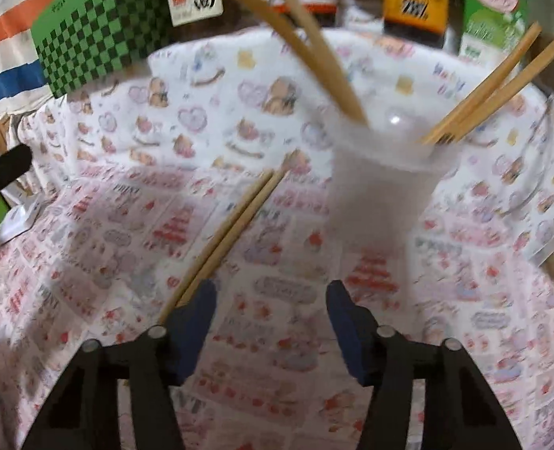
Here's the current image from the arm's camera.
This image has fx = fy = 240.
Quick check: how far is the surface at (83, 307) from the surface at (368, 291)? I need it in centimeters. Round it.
23 cm
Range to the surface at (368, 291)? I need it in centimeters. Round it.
16 cm
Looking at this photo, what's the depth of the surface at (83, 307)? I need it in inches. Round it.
6 in
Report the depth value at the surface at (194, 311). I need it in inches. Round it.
3 in
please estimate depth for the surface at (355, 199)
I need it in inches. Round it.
6 in
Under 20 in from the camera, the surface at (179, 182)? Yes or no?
Yes
